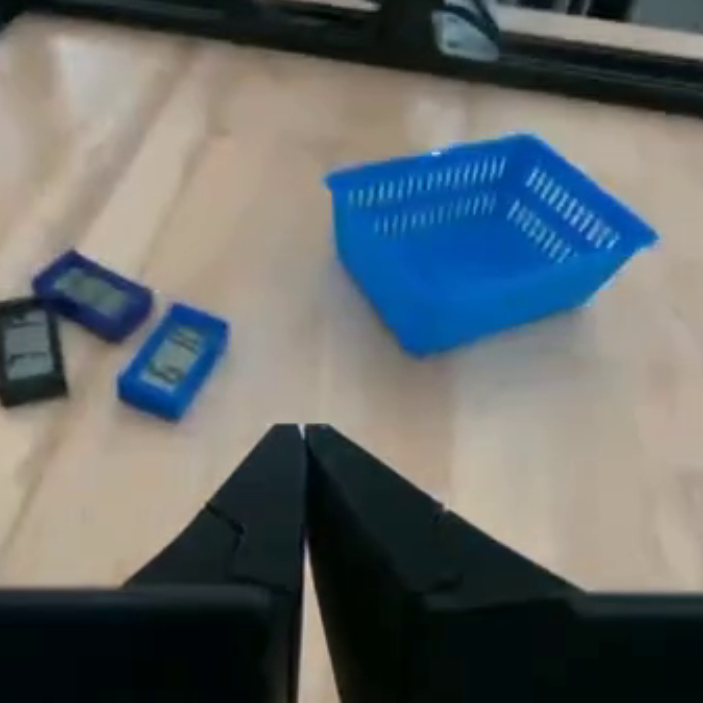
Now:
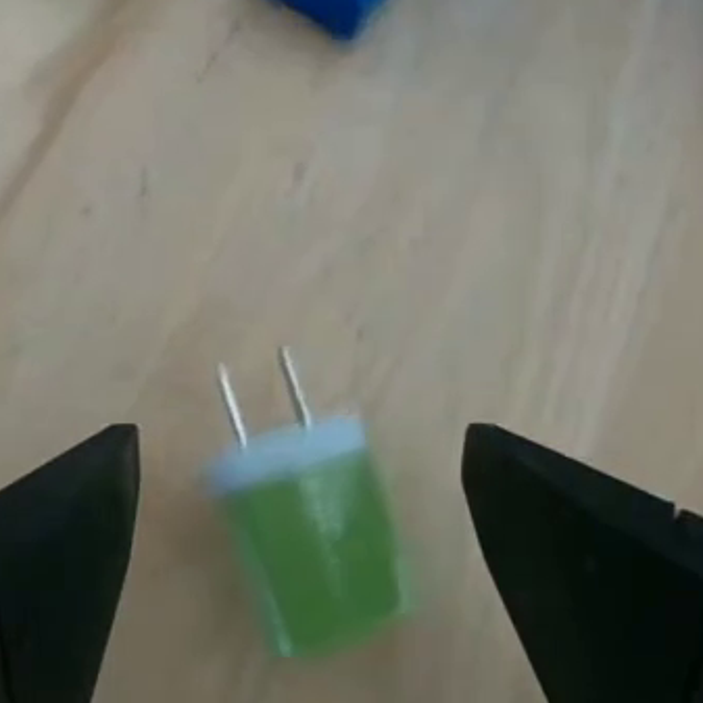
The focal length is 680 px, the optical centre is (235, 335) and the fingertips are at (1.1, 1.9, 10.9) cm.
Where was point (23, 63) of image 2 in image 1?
[10, 466]
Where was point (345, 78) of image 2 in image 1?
[179, 440]
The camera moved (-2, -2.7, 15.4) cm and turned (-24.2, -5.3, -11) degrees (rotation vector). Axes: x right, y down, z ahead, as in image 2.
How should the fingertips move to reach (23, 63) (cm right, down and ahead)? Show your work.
Match in image 1: (10, 466)
Lens distortion: small
Corrected for the turn = (10, 466) rotated by (24.2, 5.3, 11) degrees = (82, 136)
Parallax in y = 136 - 63 = 73 px
Pixels from centre = 136 - 335 = -199 px
Depth = (focal length × move down - pixels from centre × move ahead) / parallax = (680 × (-2.7) - (-199) × 15.4) / 73 = (-1836 - (-3064.6)) / 73 = 1228.6 / 73 = 16.8 cm
Right of the camera = (x - centre x) × depth / focal length = (23 - 235) × 16.8 / 680 = -5.2 cm
Down from the camera = (y - centre y) × depth / focal length = (63 - 335) × 16.8 / 680 = -6.7 cm
Offset = (right, down, depth) - fingertips = (-5.2, -6.7, 16.8) - (1.1, 1.9, 10.9) = (-6.3, -8.6, 5.9) cm
Is that point where the fingertips would close? no
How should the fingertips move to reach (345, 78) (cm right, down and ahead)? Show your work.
Match in image 1: (179, 440)
Lens distortion: small
Corrected for the turn = (179, 440) rotated by (24.2, 5.3, 11) degrees = (251, 142)
Parallax in x = 251 - 345 = -94 px
Pixels from centre = 251 - 235 = 16 px
Depth = (focal length × move right - pixels from centre × move ahead) / parallax = (680 × (-2) - 16 × 15.4) / (-94) = (-1360 - 246.4) / (-94) = -1606.4 / (-94) = 17.1 cm
Right of the camera = (x - centre x) × depth / focal length = (345 - 235) × 17.1 / 680 = 2.8 cm
Down from the camera = (y - centre y) × depth / focal length = (78 - 335) × 17.1 / 680 = -6.5 cm
Offset = (right, down, depth) - fingertips = (2.8, -6.5, 17.1) - (1.1, 1.9, 10.9) = (1.7, -8.4, 6.2) cm
Is that point where the fingertips would close? no
